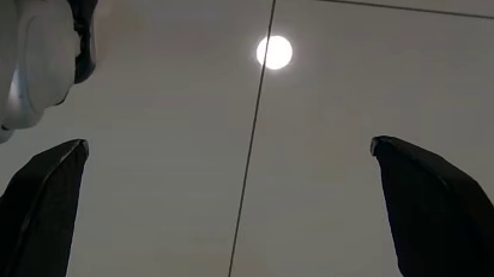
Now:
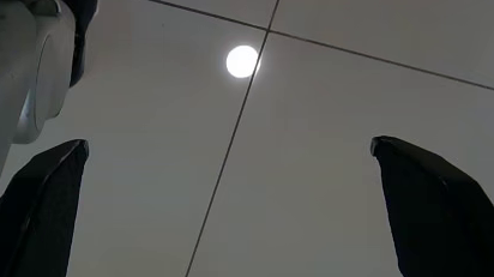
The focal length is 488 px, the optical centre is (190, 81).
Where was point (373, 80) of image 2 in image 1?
[396, 33]
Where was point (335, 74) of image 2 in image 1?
[354, 33]
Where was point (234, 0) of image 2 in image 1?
out of view
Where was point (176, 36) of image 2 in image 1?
[184, 16]
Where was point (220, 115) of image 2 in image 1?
[240, 91]
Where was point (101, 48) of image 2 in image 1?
[110, 38]
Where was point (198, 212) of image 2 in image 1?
[234, 194]
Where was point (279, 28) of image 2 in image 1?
out of view
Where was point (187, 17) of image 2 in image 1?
out of view
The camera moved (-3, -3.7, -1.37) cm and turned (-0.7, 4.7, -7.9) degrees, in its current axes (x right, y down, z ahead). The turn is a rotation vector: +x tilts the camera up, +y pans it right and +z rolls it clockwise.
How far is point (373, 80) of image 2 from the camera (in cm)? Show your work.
Same point in image 1: (396, 33)
Lens distortion: small
Without the rotation = (396, 33) rotated by (0.7, -4.7, 7.9) degrees = (355, 54)
Shift in y = 54 - 80 = -26 px
Pixels from centre = 54 - 81 = -27 px
Depth = (focal length * move down - pixels from centre * move ahead) / shift = (488 * (-3.7) - (-27) * (-1.37)) / (-26) = (-1805.6 - 36.99) / (-26) = -1842.59 / (-26) = 70.9 cm
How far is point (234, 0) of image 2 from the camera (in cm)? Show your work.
Same point in image 1: out of view, so can't triangulate
Depth by eye: about 64.1 cm
